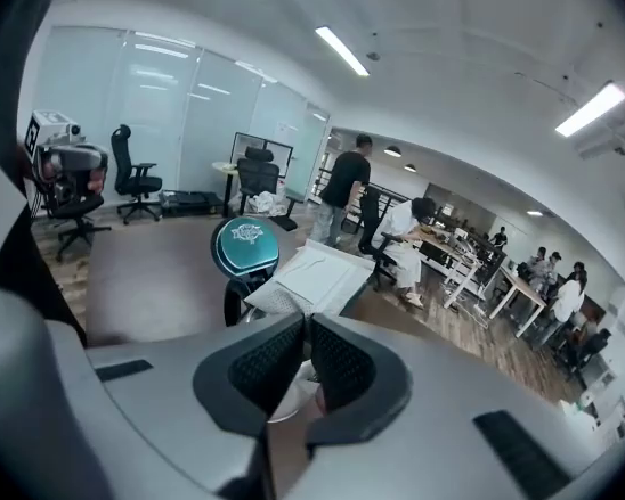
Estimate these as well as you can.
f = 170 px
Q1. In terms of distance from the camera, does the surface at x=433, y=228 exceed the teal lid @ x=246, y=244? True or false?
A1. true

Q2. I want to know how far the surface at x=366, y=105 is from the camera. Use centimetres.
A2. The surface at x=366, y=105 sits about 310.6 cm away.

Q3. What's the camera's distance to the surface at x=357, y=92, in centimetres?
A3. The surface at x=357, y=92 sits about 311.2 cm away.

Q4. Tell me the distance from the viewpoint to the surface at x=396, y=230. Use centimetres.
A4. It's roughly 171.6 cm from the lens.

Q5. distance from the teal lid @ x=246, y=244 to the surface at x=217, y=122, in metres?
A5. Estimated: 3.055 m.

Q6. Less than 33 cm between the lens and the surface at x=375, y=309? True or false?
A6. false

